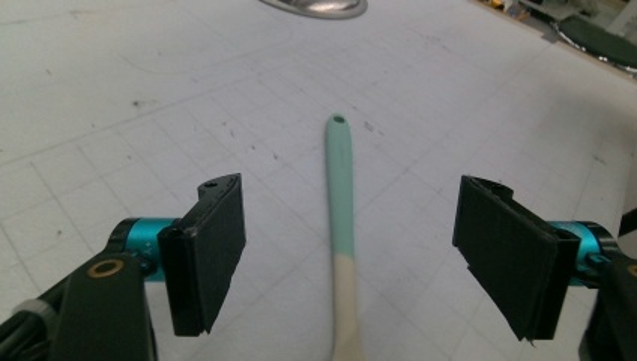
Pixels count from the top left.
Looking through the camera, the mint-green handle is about 8.0 inches away.
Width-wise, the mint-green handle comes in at 0.5 inches.
